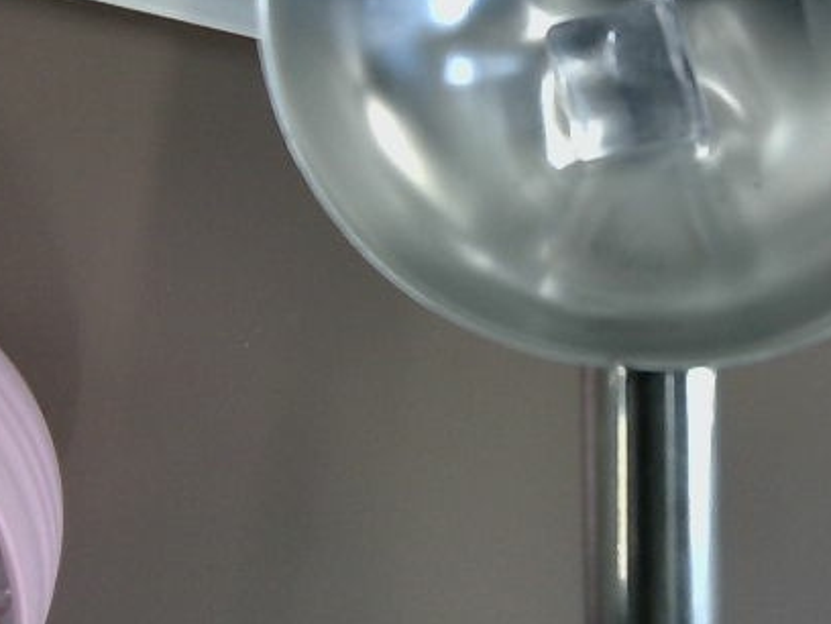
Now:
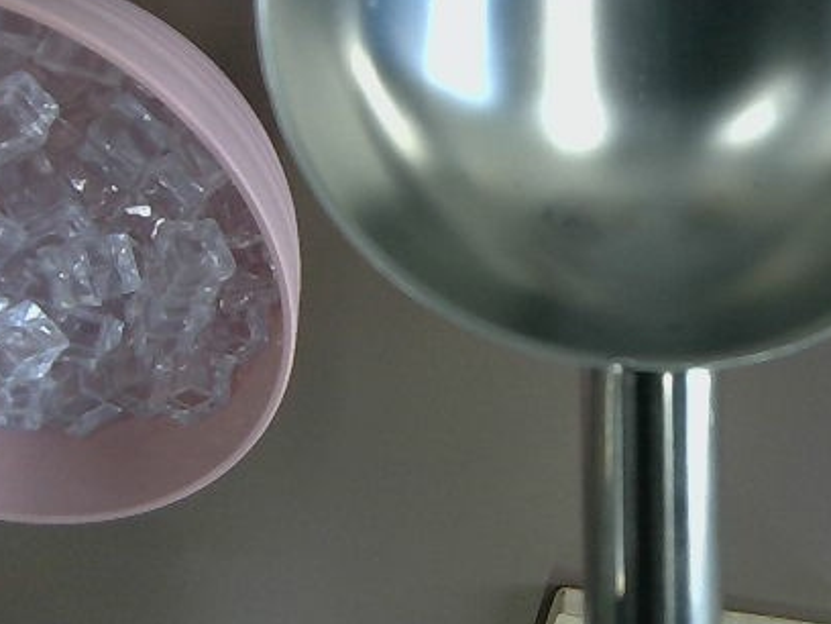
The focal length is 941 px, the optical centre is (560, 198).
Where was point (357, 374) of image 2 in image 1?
out of view
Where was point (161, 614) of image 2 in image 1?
out of view
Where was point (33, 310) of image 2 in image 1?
out of view
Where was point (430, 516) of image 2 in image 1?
out of view
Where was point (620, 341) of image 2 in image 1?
on the gripper
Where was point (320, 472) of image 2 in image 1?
out of view
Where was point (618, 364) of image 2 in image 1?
on the gripper
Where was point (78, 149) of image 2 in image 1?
out of view
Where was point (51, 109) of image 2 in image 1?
out of view
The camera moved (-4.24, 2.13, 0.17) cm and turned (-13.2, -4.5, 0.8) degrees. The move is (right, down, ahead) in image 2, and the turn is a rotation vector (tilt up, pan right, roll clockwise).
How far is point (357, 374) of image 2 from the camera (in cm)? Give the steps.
In image 1: out of view, so can't triangulate
Estimated depth ≈ 42.2 cm
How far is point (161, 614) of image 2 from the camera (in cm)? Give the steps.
In image 1: out of view, so can't triangulate
Estimated depth ≈ 50.3 cm
